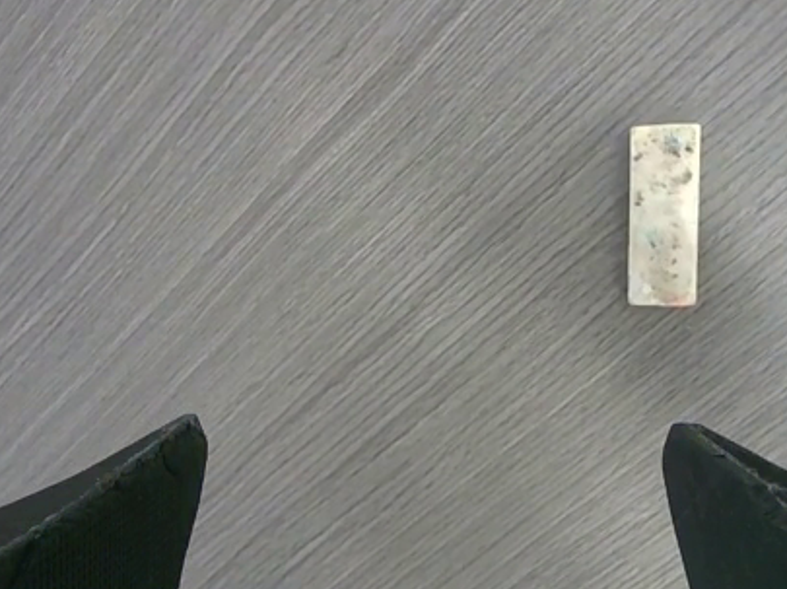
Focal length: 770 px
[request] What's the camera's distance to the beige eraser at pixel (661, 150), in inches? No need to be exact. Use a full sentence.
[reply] From the viewpoint of this photo, the beige eraser at pixel (661, 150) is 9 inches away.
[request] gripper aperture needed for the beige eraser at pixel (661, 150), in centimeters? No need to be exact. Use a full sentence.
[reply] Side to side, the width of the beige eraser at pixel (661, 150) is about 2 centimeters.
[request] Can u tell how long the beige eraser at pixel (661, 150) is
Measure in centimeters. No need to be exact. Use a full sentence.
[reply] Along its longest axis, the beige eraser at pixel (661, 150) measures 5 centimeters.
